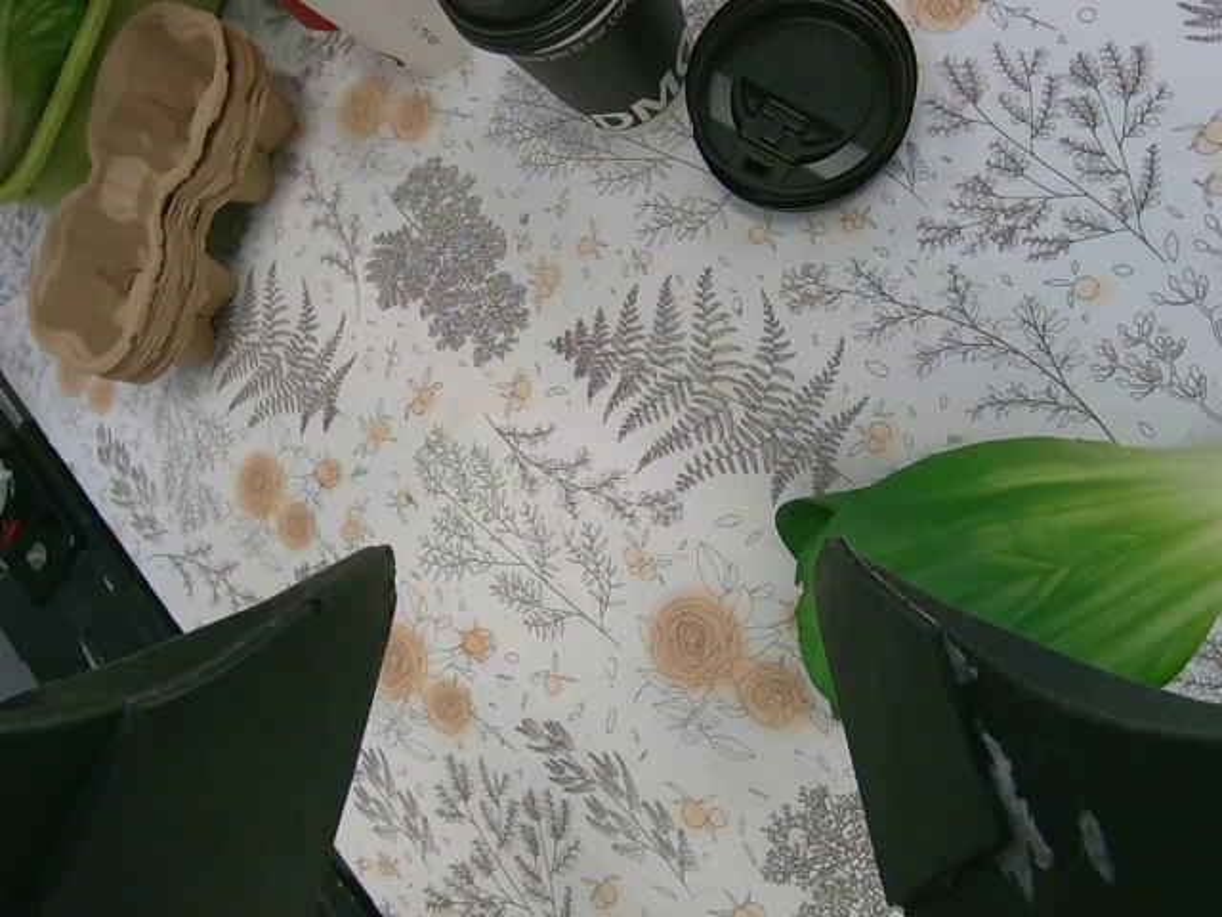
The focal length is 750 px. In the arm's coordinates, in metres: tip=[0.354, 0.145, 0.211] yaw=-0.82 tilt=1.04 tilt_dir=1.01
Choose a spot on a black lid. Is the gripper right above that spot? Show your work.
Black lid: at (799, 85)
Where the gripper would land: (790, 558)
Error right in the image ≈ 0.015 m
Error up in the image ≈ 0.199 m
Image right, in the arm's axes = (cos(yaw), sin(yaw)) = (cos(-0.82), sin(-0.82)) = (0.682, -0.731)
Image up, in the arm's axes = (-sin(yaw), cos(yaw)) = (0.731, 0.682)
Move = error right × image right + error up × image up = 0.015 × (0.682, -0.731) + 0.199 × (0.731, 0.682) = (0.156, 0.125) m
Goal = tip + move = (0.354, 0.145) + (0.156, 0.125) = (0.510, 0.270) m
Distance to move = √(0.156² + 0.125²) = 0.200 m
Lined up (within 0.02 m)? 0.200 ≥ 0.02, so no
